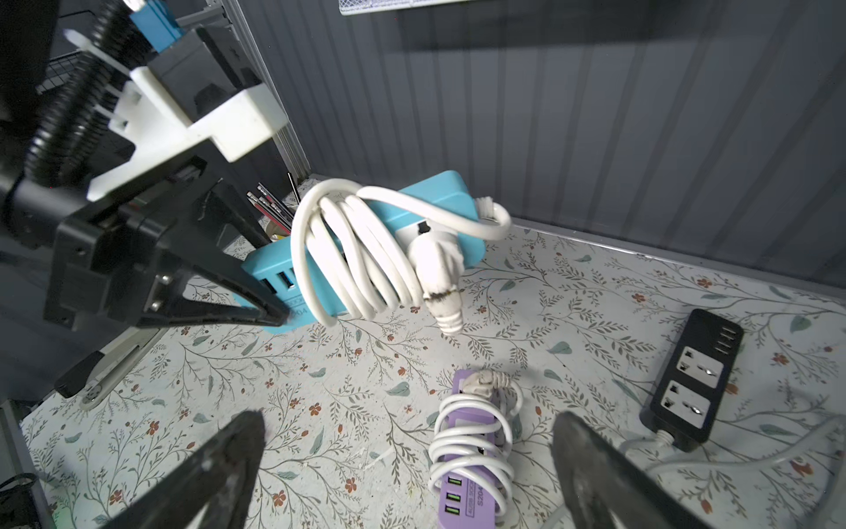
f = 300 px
need to line up on the purple power strip at pixel (x=467, y=499), how much each way
Reply in plain English. Answer: For a straight-on approach to the purple power strip at pixel (x=467, y=499), shift the end effector 5.0 cm right and 21.0 cm down.
How far do I shift left or right to line up with the black power strip at pixel (x=695, y=380)? Reply in plain English. Answer: Seen from the wrist camera, the black power strip at pixel (x=695, y=380) is offset from the fingertips by 31.0 cm right.
How far should the end effector advance along its axis to be level with the black power strip at pixel (x=695, y=380)? Reply in plain English. Answer: Ignoring sideways offset, the black power strip at pixel (x=695, y=380) is ahead of the fingertips along the gripper's pointing direction by 17.5 cm.
If the hand keeps moving straight where it points, how far until the fingertips are level with the purple power strip at pixel (x=467, y=499)? Reply in plain English. Answer: Measured along the approach axis, the fingertips are short of the purple power strip at pixel (x=467, y=499) by 8.6 cm.
